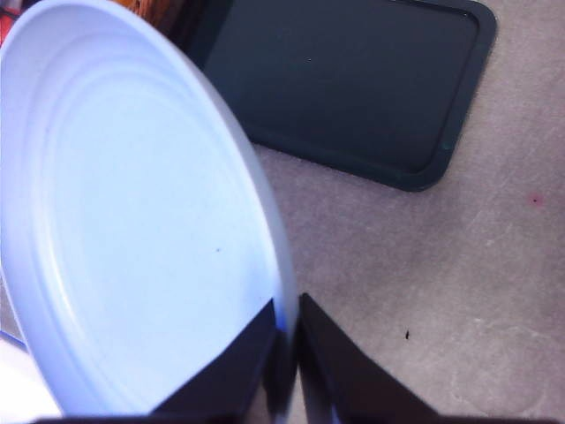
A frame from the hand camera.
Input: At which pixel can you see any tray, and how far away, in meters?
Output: (353, 79), 0.33 m
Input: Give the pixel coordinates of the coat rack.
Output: Not visible.
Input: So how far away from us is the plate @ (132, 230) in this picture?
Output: About 0.15 m.
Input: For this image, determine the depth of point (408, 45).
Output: About 0.33 m.
